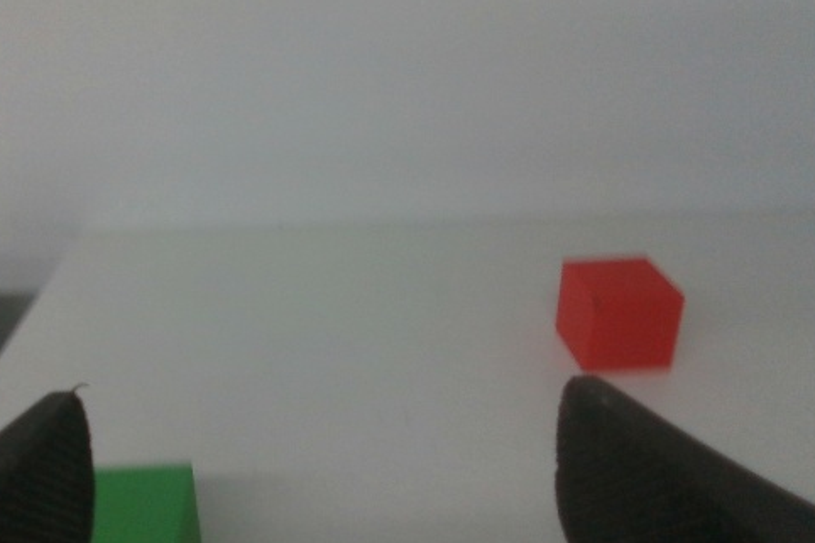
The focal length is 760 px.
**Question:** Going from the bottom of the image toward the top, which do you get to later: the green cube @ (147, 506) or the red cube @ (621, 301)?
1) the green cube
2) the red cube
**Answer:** 2)

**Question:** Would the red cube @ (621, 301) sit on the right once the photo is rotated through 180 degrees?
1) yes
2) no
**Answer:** 2)

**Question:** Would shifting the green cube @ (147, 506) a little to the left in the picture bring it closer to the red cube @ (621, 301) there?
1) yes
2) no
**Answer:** 2)

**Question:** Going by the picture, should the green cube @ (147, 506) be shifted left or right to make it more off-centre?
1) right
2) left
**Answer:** 2)

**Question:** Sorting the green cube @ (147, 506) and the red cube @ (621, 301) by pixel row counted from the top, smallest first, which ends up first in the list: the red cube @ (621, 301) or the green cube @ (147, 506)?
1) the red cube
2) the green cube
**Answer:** 1)

